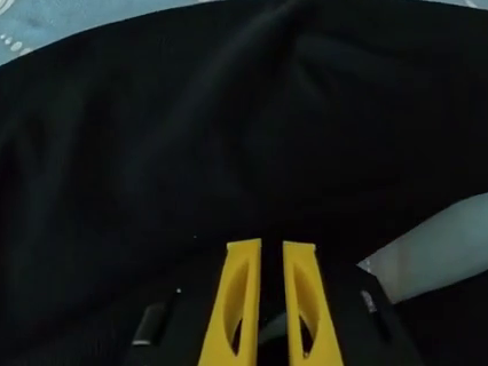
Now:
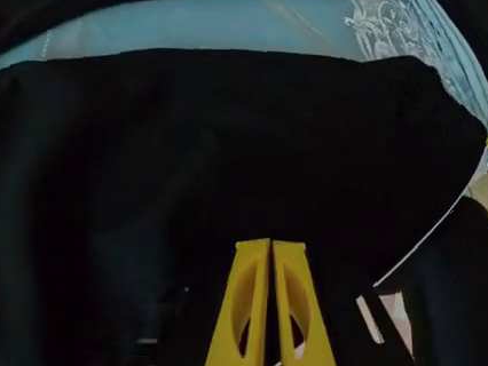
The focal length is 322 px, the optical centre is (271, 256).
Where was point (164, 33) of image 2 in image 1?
[465, 246]
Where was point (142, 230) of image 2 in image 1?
out of view
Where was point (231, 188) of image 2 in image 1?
out of view
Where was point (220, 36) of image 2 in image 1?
out of view
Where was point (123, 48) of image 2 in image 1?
[439, 274]
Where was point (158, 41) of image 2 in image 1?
[463, 258]
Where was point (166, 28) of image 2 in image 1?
[466, 238]
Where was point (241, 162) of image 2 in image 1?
out of view
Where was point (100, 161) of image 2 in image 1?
out of view
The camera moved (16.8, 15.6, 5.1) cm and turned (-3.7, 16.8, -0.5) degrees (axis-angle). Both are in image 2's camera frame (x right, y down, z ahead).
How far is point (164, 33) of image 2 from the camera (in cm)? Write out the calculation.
Same point in image 1: (465, 246)
Lens distortion: too large to triangulate
Depth ≈ 21.5 cm
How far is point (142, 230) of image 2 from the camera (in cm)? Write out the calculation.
Same point in image 1: out of view, so can't triangulate
Depth ≈ 18.7 cm
